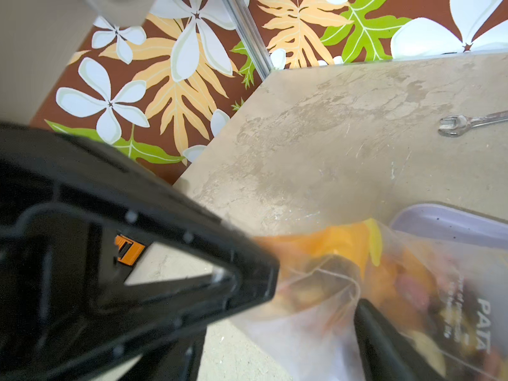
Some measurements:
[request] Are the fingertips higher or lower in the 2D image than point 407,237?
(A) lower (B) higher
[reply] (A) lower
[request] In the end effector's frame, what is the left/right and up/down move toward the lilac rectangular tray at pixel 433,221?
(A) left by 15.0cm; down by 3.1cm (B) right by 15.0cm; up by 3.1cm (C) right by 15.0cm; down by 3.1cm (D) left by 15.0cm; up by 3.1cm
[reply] (C) right by 15.0cm; down by 3.1cm
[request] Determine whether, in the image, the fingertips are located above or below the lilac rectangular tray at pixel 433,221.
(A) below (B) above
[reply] (A) below
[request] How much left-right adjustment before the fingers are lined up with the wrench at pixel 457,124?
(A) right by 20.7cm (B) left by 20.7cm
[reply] (A) right by 20.7cm
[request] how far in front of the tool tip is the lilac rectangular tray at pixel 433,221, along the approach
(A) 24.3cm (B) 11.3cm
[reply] (B) 11.3cm
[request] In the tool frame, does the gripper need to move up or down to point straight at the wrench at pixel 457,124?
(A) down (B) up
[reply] (B) up
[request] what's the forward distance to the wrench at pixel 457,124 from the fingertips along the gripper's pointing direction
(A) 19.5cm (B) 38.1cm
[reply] (A) 19.5cm
